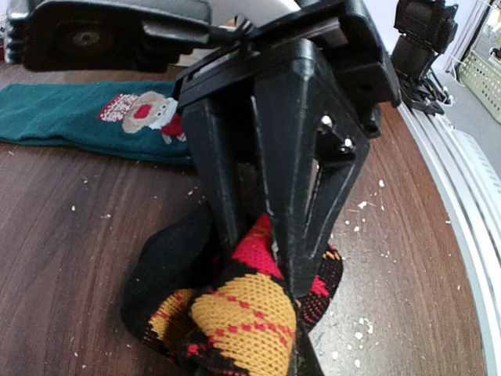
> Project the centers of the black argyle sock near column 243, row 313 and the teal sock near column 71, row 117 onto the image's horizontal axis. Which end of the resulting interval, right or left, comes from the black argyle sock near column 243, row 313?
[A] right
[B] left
A
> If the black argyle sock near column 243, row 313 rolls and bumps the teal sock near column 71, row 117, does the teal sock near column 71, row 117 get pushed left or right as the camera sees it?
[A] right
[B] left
B
